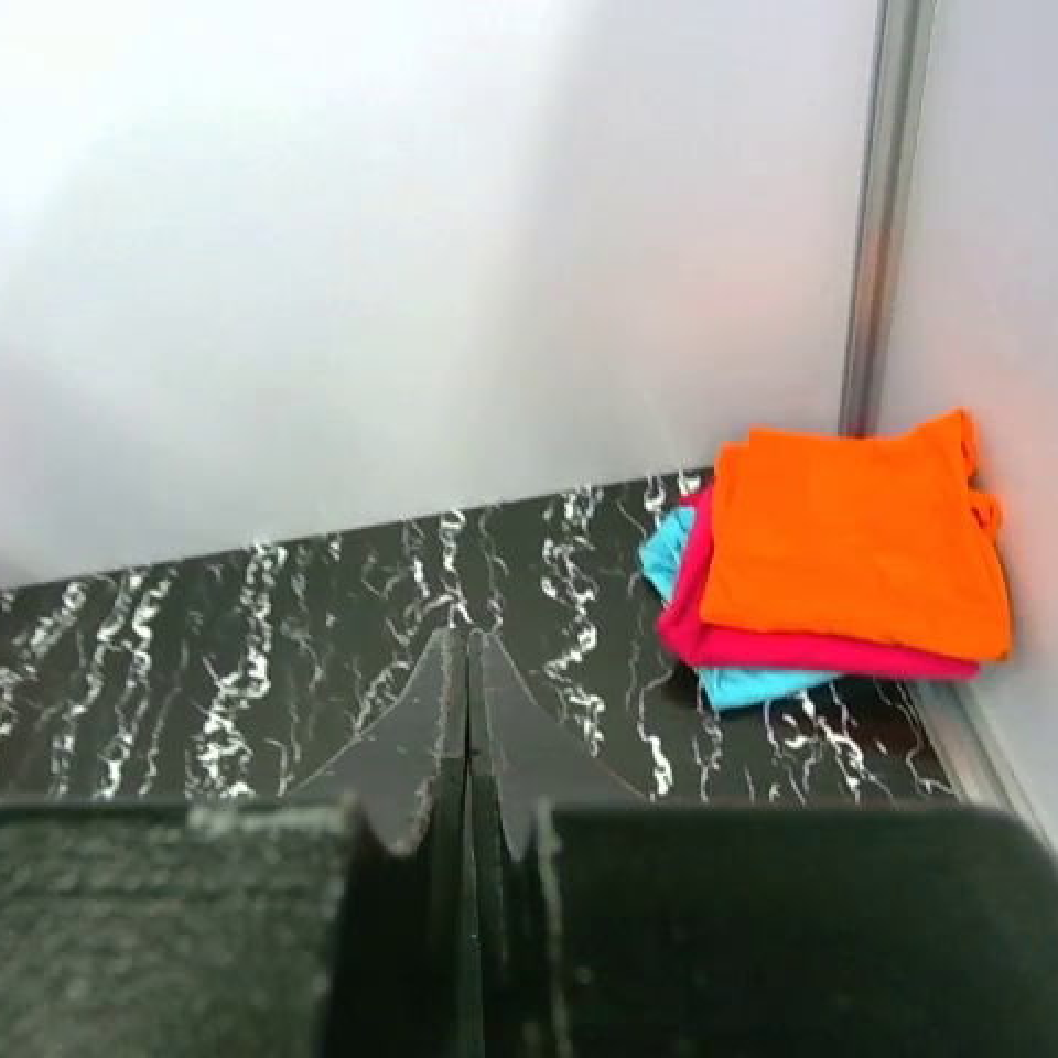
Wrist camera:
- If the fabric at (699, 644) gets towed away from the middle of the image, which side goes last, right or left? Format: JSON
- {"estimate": "left"}
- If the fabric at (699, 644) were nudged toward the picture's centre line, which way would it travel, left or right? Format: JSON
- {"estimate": "left"}
